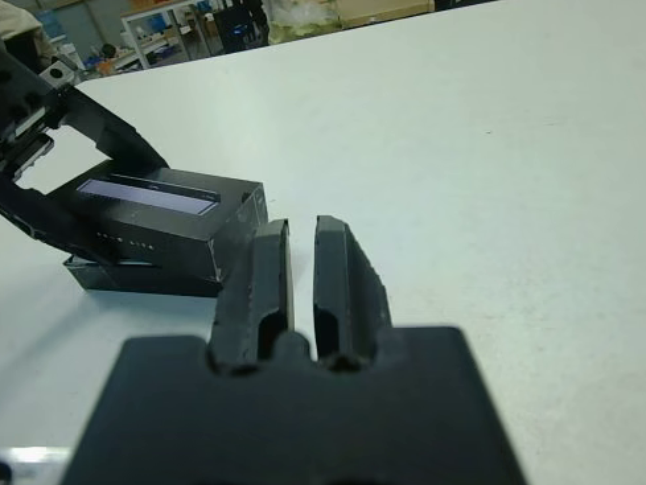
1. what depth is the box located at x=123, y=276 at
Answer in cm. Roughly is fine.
21
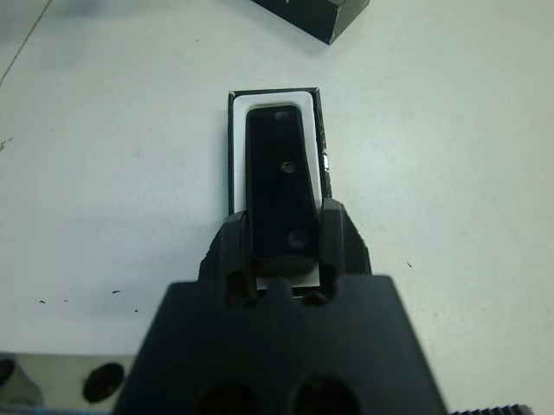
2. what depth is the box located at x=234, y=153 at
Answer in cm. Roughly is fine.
12
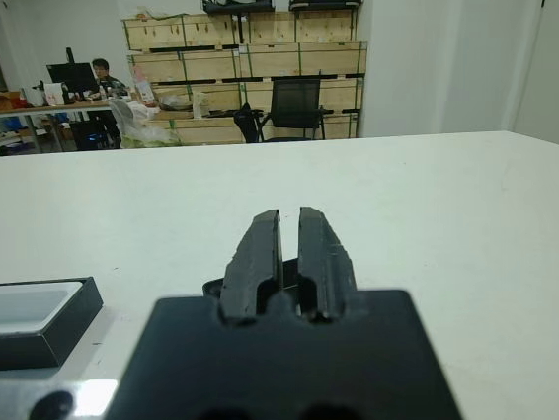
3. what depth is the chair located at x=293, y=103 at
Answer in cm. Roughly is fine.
238
